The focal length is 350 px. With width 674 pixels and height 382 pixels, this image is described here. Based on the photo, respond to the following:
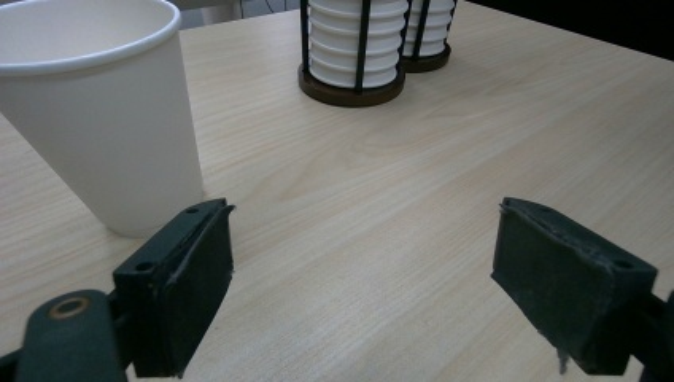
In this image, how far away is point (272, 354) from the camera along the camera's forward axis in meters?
0.154

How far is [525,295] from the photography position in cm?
8.5

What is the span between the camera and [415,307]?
172mm

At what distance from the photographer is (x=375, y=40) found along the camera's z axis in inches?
11.07

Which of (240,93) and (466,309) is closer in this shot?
(466,309)

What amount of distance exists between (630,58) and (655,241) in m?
0.321

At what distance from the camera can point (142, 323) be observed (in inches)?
2.50

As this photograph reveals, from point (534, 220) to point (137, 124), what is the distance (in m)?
0.152

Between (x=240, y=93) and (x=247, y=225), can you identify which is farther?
(x=240, y=93)

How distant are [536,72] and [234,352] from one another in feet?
1.311

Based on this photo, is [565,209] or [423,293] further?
[565,209]

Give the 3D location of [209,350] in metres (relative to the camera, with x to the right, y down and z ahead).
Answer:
(-0.057, 0.071, 0.154)

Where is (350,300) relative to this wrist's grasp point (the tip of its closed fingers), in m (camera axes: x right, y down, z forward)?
(-0.003, 0.047, 0.060)

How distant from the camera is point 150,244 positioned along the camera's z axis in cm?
7.2

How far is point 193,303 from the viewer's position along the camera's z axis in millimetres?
74

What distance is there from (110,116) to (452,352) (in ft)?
0.581

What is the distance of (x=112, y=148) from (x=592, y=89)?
1.377 feet

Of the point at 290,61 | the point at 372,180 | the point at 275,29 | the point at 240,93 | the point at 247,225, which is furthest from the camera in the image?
the point at 275,29

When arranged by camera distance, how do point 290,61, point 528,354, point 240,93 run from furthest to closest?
point 290,61, point 240,93, point 528,354

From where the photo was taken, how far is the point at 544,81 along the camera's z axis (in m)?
0.359

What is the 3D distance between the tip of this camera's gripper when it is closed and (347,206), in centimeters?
10.8

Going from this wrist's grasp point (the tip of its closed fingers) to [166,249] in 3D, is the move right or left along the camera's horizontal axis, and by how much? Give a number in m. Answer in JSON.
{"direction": "left", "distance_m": 0.044}

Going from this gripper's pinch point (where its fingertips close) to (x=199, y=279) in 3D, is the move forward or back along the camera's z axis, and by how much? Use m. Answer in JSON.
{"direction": "back", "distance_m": 0.036}

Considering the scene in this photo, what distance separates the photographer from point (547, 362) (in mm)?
155

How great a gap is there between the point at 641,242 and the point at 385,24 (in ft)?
0.755

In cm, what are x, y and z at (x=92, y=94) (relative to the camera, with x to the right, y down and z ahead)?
(-9.1, -3.6, 12.8)

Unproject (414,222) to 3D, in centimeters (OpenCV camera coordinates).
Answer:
(4.7, 1.9, 21.3)
